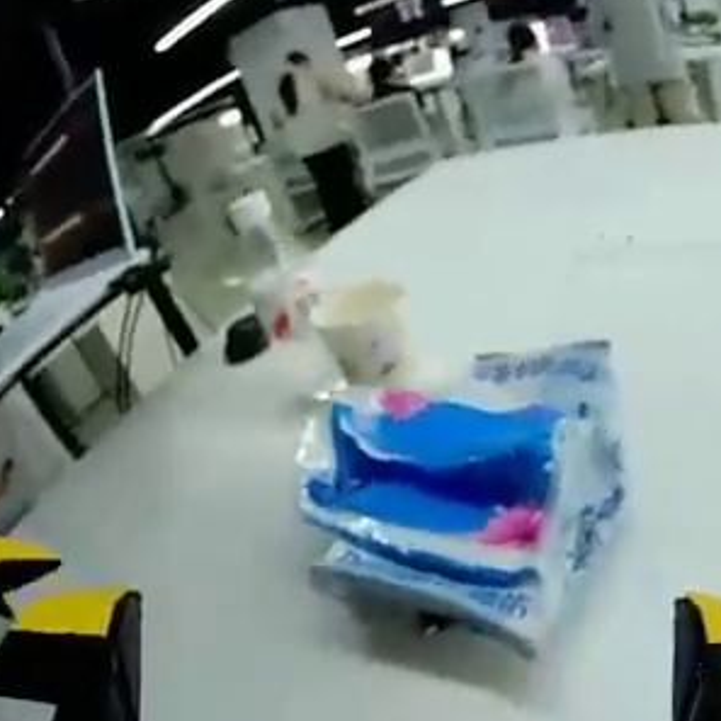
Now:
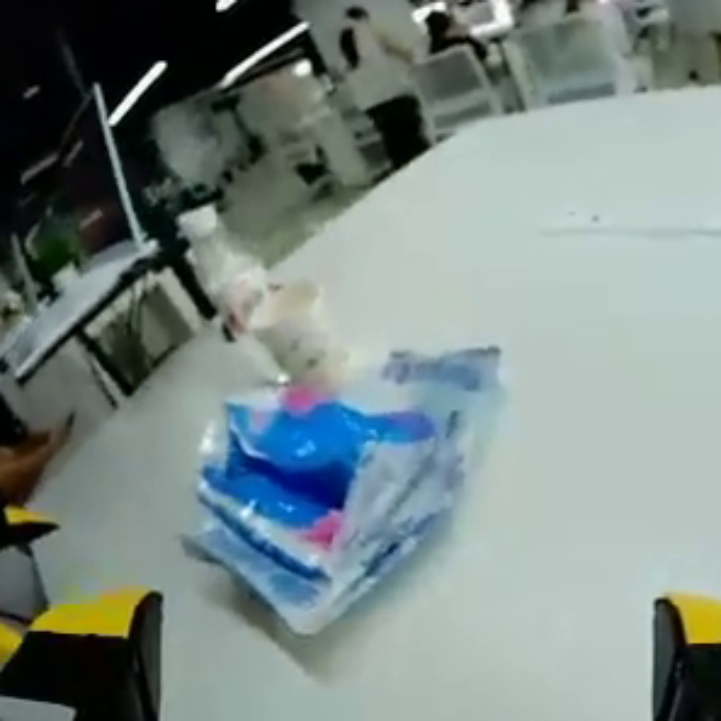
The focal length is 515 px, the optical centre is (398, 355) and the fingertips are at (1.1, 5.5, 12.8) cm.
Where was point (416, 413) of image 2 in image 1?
[543, 408]
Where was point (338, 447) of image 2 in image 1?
[488, 441]
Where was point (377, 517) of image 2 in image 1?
[572, 506]
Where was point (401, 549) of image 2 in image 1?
[599, 537]
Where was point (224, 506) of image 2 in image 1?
[339, 523]
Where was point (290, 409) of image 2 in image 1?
[393, 411]
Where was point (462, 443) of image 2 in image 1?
[612, 430]
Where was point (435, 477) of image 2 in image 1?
[605, 461]
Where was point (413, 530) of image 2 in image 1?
[600, 516]
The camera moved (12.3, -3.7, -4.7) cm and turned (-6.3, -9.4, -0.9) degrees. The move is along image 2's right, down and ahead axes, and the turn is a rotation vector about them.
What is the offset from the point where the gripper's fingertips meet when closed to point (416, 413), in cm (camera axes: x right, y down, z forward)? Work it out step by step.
In image 1: (543, 408)
Lens distortion: small
Without the rotation = (543, 408) rotated by (6.3, 9.4, 0.9) degrees = (638, 356)
Parallax in x = 638 - 416 = 222 px
Pixels from centre = 638 - 398 = 240 px
Depth = (focal length · move right - pixels from centre · move ahead) / parallax = (515 · 12.3 - 240 · (-4.7)) / 222 = (6334.5 - (-1128)) / 222 = 7462.5 / 222 = 33.6 cm
Right of the camera = (x - centre x) · depth / focal length = (416 - 398) · 33.6 / 515 = 1.2 cm
Down from the camera = (y - centre y) · depth / focal length = (413 - 355) · 33.6 / 515 = 3.8 cm
From the fingertips = (right, down, depth) - fingertips = (1.2, 3.8, 33.6) - (1.1, 5.5, 12.8) = (0.1, -1.7, 20.8) cm
If I closed now, would that point be between the fingertips? no
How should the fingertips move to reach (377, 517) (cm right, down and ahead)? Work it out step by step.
In image 1: (572, 506)
Lens distortion: significant, but it mostly cancels in the depth
Without the rotation = (572, 506) rotated by (6.3, 9.4, 0.9) degrees = (664, 458)
Parallax in x = 664 - 377 = 287 px
Pixels from centre = 664 - 398 = 266 px
Depth = (focal length · move right - pixels from centre · move ahead) / parallax = (515 · 12.3 - 266 · (-4.7)) / 287 = (6334.5 - (-1250.2)) / 287 = 7584.7 / 287 = 26.4 cm
Right of the camera ≈ -1.1 cm
Down from the camera ≈ 8.6 cm
From the fingertips = (right, down, depth) - fingertips = (-1.1, 8.6, 26.4) - (1.1, 5.5, 12.8) = (-2.2, 3.1, 13.6) cm
If I closed now, would that point be between the fingertips? no
